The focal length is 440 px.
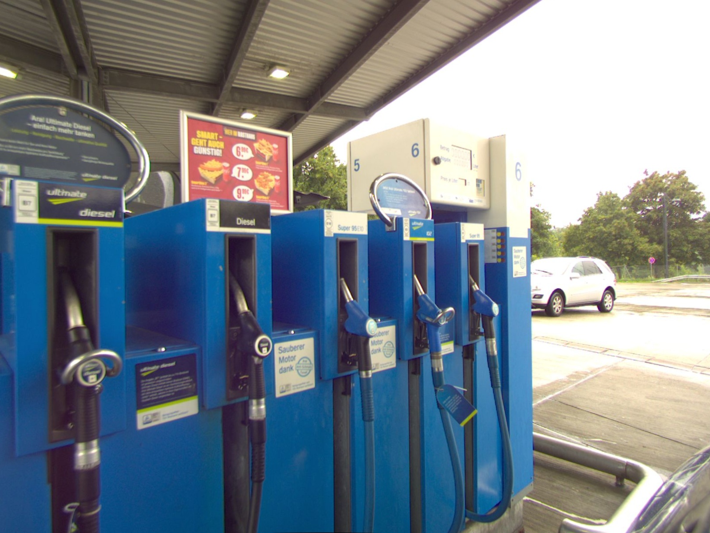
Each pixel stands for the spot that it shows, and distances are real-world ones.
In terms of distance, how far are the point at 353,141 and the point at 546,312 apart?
12.9 meters

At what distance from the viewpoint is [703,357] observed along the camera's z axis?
7397 millimetres

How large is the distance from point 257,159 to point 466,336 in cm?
832

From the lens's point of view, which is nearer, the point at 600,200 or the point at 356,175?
the point at 356,175

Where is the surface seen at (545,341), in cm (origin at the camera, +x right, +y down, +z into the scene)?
(375, 142, 901)

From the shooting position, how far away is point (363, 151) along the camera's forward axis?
2.25m

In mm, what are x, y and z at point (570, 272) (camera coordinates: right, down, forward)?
(6517, 153, 13810)

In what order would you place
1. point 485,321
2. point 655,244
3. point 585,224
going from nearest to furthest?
point 485,321 < point 655,244 < point 585,224

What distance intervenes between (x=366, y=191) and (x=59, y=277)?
3.91 ft

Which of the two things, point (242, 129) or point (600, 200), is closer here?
point (242, 129)

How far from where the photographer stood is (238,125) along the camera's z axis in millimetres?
1317

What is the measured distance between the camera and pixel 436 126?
1.82 m

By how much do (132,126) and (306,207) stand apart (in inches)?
28.1

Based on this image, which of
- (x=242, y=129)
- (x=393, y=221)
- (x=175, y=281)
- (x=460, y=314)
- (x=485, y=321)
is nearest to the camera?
(x=242, y=129)

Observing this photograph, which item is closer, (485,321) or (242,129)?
(242,129)

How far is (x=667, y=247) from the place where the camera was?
50.1 m

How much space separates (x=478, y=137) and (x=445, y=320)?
10.1 meters

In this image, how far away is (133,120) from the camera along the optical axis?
40.0 inches

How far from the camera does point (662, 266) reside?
54866 mm

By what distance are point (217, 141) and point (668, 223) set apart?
201 feet

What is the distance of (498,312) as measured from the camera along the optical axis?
1371 cm

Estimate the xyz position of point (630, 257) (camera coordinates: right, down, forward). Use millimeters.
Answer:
(30615, -947, 51213)

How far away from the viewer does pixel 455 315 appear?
496 inches
